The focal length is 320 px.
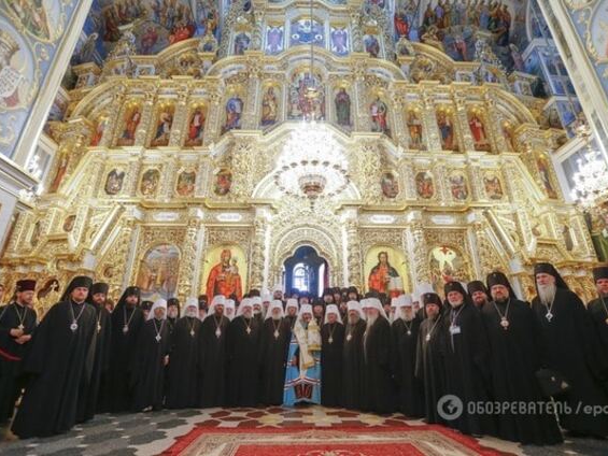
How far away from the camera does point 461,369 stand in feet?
12.6

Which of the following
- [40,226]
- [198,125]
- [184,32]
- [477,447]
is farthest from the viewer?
[184,32]

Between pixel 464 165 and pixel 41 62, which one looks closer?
pixel 41 62

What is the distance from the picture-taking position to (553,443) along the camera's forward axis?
3.25 m

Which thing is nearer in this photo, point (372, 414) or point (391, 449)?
point (391, 449)

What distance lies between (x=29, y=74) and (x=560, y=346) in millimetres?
7692

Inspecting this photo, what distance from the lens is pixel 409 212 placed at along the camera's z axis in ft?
37.9

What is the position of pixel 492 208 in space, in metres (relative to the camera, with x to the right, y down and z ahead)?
(6.87, -0.73, 11.65)

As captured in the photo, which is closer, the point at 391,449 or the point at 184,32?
the point at 391,449

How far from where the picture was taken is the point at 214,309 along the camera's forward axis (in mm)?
6146

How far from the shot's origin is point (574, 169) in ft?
42.5

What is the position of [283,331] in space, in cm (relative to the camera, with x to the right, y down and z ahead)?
(-38, 195, 602)

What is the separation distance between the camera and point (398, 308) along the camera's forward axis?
5729 millimetres

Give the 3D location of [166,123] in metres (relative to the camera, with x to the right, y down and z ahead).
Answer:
(-6.01, -4.58, 14.00)

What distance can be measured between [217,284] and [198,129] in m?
7.12

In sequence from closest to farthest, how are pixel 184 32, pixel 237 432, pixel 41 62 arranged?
pixel 237 432, pixel 41 62, pixel 184 32

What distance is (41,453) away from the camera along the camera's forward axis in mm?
2950

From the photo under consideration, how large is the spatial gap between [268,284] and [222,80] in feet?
31.7

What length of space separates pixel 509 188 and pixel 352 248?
6918mm

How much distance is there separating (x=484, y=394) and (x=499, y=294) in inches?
45.5

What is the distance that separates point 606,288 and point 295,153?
22.8ft

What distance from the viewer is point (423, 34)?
17.2 metres

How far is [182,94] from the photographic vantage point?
46.6 ft
